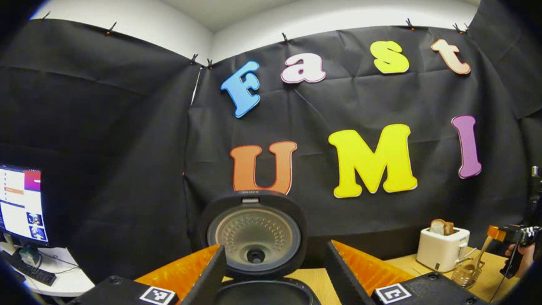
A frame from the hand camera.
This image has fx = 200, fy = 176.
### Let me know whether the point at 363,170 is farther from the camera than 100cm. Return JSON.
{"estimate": false}

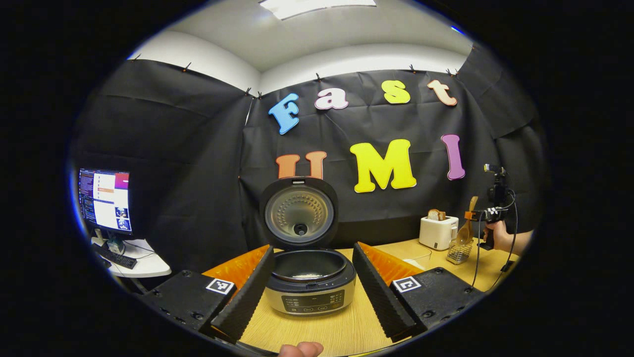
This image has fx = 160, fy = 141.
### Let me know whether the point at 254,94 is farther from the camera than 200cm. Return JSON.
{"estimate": false}

